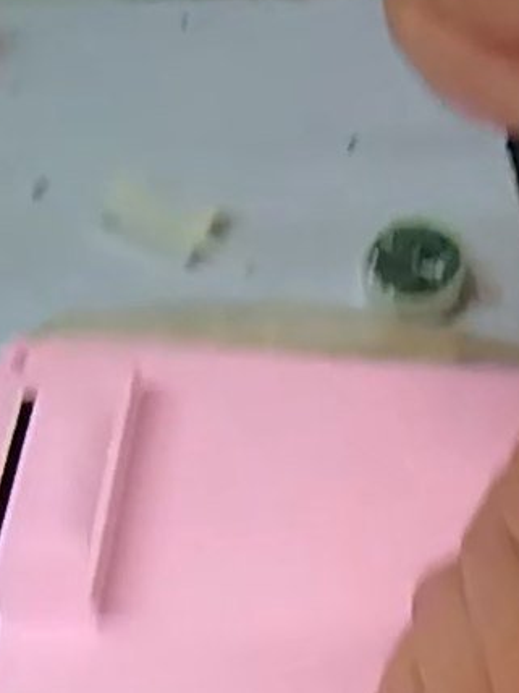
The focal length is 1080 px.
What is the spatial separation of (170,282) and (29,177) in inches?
2.68

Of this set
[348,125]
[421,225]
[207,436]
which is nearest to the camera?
[207,436]

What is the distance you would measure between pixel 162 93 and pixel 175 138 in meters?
0.022

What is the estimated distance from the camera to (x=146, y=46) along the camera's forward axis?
416mm

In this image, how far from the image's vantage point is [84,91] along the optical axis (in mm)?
400

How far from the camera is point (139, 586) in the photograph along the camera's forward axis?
25.3 cm

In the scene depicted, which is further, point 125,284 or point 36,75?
point 36,75

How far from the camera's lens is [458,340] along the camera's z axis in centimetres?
30.2

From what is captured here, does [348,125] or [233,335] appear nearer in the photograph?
[233,335]

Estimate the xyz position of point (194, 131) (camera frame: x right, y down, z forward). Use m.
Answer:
(-0.024, -0.079, 0.396)

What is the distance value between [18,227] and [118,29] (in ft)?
0.321

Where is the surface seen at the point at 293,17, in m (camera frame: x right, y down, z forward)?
(0.013, -0.134, 0.430)

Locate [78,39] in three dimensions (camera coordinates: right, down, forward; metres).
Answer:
(-0.070, -0.119, 0.417)

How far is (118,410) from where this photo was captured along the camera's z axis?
26.0 cm

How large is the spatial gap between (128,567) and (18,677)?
3.2 centimetres

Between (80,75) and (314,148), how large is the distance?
0.092m

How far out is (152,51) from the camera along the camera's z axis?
41.5 cm

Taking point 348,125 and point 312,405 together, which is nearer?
point 312,405

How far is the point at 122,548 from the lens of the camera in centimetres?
25.9

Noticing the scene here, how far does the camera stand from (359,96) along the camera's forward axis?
406 millimetres

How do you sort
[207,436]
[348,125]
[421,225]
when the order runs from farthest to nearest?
[348,125] → [421,225] → [207,436]

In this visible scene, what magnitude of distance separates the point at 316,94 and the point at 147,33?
72mm

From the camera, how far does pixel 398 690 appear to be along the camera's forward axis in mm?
221
